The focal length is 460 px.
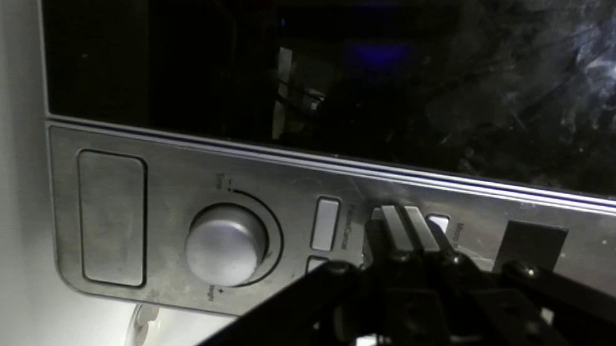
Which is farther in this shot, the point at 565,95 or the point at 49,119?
the point at 49,119

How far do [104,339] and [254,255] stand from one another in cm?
18.6

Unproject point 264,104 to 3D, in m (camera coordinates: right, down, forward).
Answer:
(-0.016, -0.026, 0.177)

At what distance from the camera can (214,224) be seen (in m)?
0.18

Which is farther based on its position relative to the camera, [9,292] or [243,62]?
[9,292]

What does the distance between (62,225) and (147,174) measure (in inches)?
1.93

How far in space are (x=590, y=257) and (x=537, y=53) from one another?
84 mm

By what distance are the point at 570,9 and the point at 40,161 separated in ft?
0.72

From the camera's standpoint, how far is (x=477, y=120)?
0.553 ft

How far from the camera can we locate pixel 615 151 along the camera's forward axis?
0.17m

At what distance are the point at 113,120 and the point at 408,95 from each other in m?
0.12

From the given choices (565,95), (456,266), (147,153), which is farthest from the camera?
(147,153)

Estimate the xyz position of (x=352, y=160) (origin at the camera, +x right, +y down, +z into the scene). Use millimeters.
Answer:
(17, -5, 178)

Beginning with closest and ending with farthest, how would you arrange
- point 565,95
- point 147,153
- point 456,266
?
point 456,266 < point 565,95 < point 147,153

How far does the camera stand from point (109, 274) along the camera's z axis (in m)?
0.21

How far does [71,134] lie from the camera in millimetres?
191

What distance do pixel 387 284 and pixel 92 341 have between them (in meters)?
0.25

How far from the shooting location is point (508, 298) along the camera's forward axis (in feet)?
0.34

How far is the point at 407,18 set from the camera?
0.16 metres

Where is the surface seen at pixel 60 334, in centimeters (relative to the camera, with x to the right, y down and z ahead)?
(-13.3, 8.7, 25.2)

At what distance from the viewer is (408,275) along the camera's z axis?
11.9 centimetres

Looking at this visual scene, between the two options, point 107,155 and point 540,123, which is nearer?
point 540,123

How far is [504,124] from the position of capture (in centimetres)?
16.8
